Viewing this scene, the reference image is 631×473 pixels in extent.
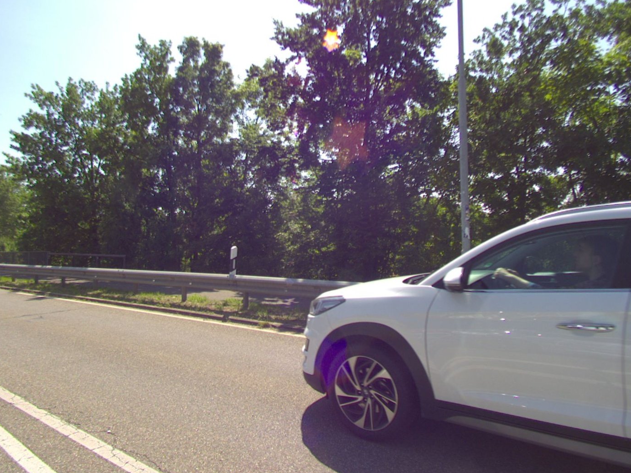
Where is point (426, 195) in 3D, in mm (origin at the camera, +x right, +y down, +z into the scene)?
(3424, -1257, 14417)

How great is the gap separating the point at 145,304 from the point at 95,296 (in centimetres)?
270

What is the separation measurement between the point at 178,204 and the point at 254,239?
385 cm

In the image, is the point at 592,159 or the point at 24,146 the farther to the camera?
the point at 24,146

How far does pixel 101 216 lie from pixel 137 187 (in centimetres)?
573

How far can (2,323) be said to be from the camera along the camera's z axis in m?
8.57

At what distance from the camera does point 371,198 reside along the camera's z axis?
43.3 ft

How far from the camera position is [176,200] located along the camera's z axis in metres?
17.9

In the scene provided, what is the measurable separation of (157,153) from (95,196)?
7.36m

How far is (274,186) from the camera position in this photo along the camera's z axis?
15.6 m

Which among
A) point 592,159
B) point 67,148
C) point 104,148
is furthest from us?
point 67,148

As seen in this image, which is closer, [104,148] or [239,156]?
[239,156]

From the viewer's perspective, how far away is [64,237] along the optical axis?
2259 centimetres

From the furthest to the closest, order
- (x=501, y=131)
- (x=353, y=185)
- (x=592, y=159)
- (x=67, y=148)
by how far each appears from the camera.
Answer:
(x=67, y=148), (x=353, y=185), (x=501, y=131), (x=592, y=159)

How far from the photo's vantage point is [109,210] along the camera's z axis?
22.2 m

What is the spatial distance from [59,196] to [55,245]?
5.09 metres

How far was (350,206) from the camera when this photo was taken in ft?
45.5

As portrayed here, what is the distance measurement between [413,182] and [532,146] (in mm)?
3092

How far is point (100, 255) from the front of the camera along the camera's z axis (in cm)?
2206

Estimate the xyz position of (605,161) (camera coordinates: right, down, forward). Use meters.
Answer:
(6.11, -1.55, 10.02)

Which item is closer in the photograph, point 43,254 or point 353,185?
point 353,185

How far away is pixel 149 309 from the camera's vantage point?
9.84 m

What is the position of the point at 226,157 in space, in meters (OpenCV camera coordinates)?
(-3.47, -2.98, 17.42)
